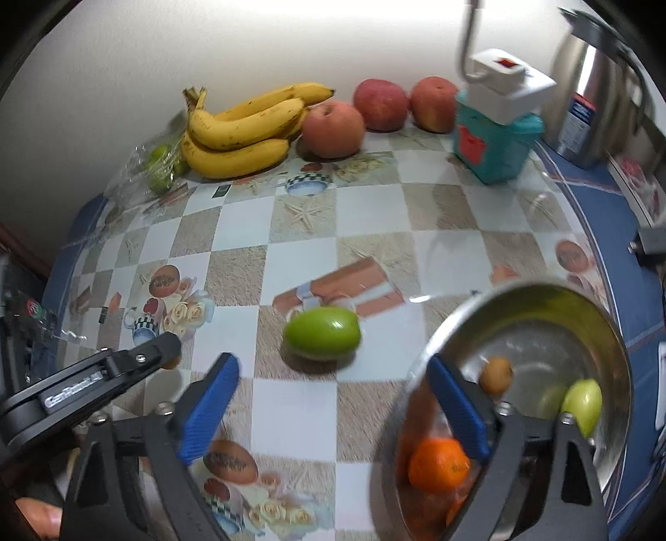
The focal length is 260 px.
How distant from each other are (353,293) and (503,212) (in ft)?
0.574

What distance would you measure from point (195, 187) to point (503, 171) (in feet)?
1.262

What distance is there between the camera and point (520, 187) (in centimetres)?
21.6

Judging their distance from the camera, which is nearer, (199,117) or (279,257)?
(279,257)

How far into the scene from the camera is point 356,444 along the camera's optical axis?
0.154 meters

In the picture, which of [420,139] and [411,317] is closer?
[411,317]

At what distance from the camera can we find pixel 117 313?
0.242 m

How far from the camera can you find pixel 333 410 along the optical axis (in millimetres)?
168

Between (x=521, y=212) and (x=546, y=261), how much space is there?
5.9 centimetres

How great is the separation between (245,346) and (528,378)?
0.230 metres

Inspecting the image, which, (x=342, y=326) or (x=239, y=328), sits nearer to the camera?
(x=342, y=326)

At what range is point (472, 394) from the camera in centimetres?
7.9

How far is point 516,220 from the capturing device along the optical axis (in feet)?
0.656

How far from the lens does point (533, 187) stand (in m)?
0.214

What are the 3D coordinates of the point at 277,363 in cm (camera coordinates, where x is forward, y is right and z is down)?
(18.8, -4.2, 6.0)

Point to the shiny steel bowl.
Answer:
(616, 333)

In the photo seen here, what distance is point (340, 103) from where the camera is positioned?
227 millimetres

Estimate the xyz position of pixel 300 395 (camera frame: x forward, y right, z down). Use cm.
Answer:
(17.6, -2.3, 8.0)
